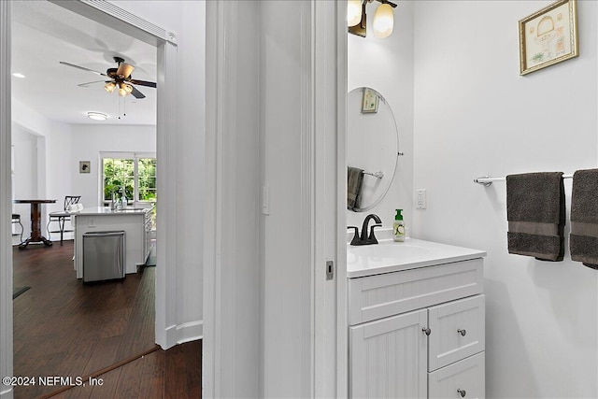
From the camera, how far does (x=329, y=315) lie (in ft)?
3.08

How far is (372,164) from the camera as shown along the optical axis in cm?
205

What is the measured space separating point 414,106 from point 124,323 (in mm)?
2765

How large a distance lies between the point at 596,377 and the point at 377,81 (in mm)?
1762

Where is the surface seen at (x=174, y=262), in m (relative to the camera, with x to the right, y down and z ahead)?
(-0.86, 0.43, 2.32)

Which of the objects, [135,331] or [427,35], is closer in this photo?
[427,35]

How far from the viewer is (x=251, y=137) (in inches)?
49.9

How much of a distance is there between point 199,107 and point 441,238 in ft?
6.13

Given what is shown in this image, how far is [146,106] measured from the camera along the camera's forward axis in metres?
6.12

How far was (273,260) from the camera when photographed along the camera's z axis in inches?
46.6

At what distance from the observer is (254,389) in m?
1.28

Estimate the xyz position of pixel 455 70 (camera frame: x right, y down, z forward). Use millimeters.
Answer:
(897, -739, 1924)

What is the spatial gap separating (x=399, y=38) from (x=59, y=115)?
7.17m

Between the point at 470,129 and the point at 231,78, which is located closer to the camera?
the point at 231,78

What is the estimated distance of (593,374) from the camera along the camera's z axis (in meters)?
1.37

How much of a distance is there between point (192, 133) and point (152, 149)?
630cm

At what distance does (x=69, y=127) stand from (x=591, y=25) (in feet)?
29.3

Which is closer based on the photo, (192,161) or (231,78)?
(231,78)

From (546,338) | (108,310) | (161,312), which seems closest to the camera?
(546,338)

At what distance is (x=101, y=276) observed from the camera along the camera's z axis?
3961 mm

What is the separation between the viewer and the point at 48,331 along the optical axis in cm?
255

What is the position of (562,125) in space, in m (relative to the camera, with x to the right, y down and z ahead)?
(1.15, -0.32, 1.46)

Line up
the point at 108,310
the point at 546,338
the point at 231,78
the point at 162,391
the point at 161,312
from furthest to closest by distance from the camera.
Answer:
the point at 108,310
the point at 161,312
the point at 162,391
the point at 546,338
the point at 231,78
